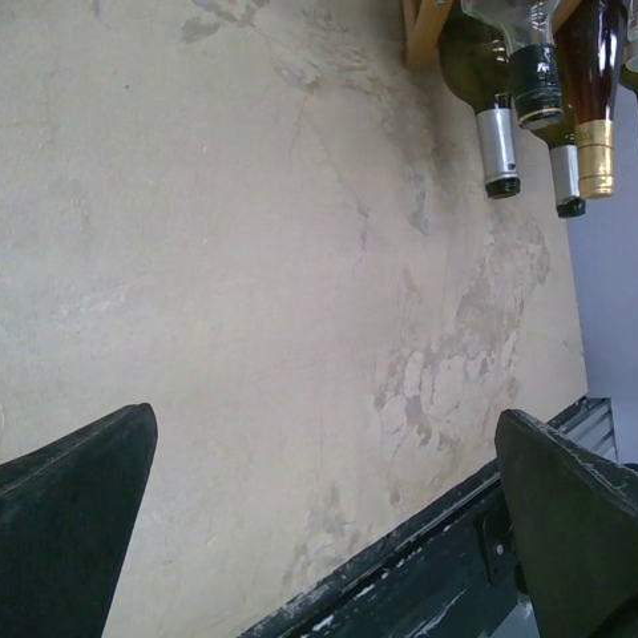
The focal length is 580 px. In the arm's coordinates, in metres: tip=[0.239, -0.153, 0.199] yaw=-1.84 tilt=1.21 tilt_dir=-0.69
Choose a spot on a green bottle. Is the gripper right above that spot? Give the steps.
Green bottle: at (472, 47)
Where the gripper would land: (43, 418)
Gap right in the image ≈ 0.251 m
Gap up in the image ≈ 0.289 m
Image right, in the arm's axes = (cos(yaw), sin(yaw)) = (cos(-1.84), sin(-1.84)) = (-0.266, -0.964)
Image up, in the arm's axes = (-sin(yaw), cos(yaw)) = (0.964, -0.266)
Move = gap right × image right + gap up × image up = 0.251 × (-0.266, -0.964) + 0.289 × (0.964, -0.266) = (0.212, -0.319) m
Target = tip + move = (0.239, -0.153) + (0.212, -0.319) = (0.451, -0.472) m
Distance to move = √(0.212² + (-0.319)²) = 0.383 m
Lined up (within 0.02 m)? 0.383 ≥ 0.02, so no
